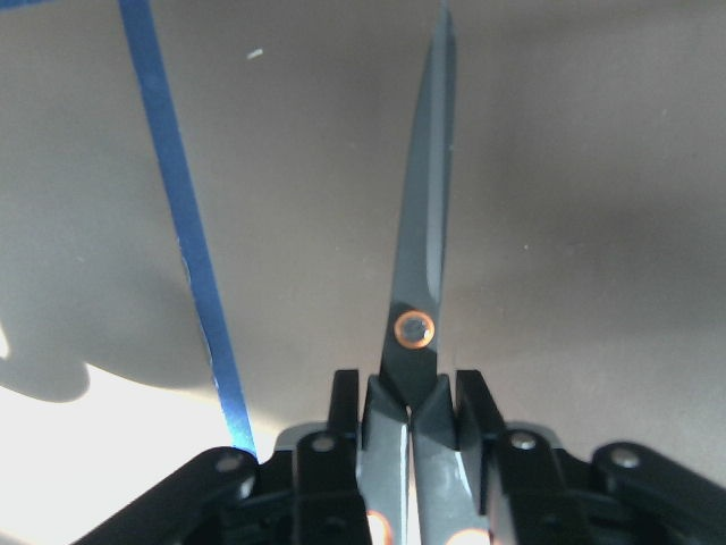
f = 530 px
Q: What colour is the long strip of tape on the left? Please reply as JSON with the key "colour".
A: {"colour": "blue"}
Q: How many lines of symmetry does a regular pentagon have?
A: A regular pentagon has five lines of symmetry.
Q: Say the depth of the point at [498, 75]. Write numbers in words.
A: Six inches
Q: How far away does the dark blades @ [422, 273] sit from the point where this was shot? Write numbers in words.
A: Five inches
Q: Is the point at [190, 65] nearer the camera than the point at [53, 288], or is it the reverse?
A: The point at [190, 65]
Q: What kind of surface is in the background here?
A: A plain greyish-brown surface
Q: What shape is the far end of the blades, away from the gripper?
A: It tapers to a narrow point.
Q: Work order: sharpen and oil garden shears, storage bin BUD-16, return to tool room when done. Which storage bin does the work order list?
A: BUD-16
